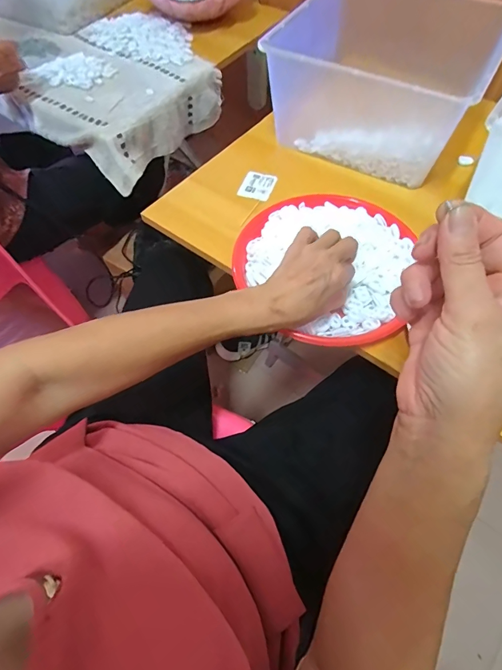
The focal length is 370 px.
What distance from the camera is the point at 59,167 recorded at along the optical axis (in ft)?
2.45

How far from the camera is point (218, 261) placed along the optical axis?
1.633 feet

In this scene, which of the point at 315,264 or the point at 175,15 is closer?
the point at 315,264

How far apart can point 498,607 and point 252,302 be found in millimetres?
774

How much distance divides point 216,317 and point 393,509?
0.22 metres

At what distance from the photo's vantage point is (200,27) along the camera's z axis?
82.7cm

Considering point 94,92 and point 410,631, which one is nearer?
point 410,631

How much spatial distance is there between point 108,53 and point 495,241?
0.87m

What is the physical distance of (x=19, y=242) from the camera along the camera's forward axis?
2.360 ft

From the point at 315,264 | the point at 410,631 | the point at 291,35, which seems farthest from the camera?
the point at 291,35

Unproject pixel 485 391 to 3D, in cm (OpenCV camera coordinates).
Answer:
(10.8, 2.7, 17.1)

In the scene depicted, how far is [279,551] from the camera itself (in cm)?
35.1

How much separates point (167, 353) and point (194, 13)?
2.649 ft

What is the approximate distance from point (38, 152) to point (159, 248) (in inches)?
14.11

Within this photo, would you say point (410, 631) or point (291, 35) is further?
point (291, 35)

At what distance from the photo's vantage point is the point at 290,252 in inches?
15.77

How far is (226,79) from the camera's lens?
1.03 metres

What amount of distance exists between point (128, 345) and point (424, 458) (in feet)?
0.79

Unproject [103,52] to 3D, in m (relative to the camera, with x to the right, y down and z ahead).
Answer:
(-0.295, -0.564, 0.777)

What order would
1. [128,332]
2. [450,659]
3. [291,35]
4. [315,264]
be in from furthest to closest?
[450,659] → [291,35] → [315,264] → [128,332]

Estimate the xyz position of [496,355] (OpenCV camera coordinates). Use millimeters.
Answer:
(113, 10, 172)

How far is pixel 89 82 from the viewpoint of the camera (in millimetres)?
721

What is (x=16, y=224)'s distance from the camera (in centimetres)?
70.3
